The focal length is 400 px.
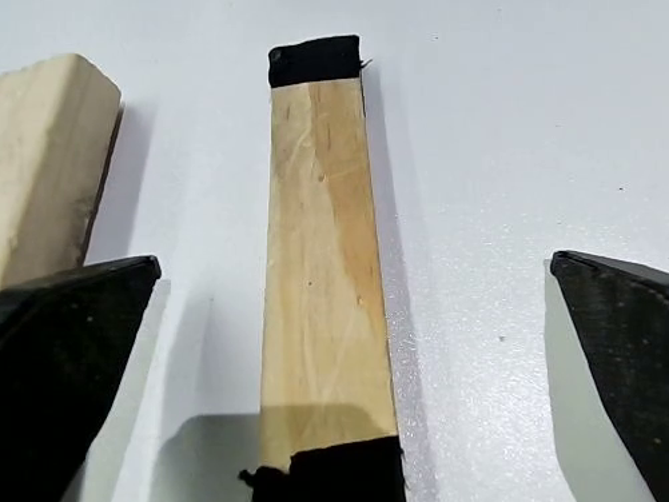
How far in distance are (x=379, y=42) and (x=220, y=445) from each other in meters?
0.136

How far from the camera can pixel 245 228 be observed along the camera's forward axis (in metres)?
0.121

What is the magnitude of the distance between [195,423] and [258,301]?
0.033 m

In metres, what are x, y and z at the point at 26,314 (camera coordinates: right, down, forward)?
(-0.047, 0.010, 0.062)

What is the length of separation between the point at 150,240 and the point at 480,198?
3.87 inches

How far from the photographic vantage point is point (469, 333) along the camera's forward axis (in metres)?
0.099

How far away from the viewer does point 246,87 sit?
5.71 inches

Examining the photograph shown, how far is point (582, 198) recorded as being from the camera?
108 mm

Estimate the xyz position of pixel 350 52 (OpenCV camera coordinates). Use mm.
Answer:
(5, -62, 127)

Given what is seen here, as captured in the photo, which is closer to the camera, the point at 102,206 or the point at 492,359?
the point at 492,359

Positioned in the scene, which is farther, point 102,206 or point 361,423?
point 102,206

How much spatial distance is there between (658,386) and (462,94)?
0.097m

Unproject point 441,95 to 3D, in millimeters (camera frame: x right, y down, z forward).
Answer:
(34, -50, 130)

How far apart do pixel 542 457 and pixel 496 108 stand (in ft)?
0.314

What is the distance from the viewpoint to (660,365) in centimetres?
6.5

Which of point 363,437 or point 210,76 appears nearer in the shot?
point 363,437

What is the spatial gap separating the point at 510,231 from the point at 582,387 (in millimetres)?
41

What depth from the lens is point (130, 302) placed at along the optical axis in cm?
8.7

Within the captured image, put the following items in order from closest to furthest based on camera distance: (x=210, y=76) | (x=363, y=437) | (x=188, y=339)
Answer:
(x=363, y=437)
(x=188, y=339)
(x=210, y=76)

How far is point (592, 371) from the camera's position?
8.4 cm

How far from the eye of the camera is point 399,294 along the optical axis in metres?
0.106

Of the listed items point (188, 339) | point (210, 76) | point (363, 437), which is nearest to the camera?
point (363, 437)

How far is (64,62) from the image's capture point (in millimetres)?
132
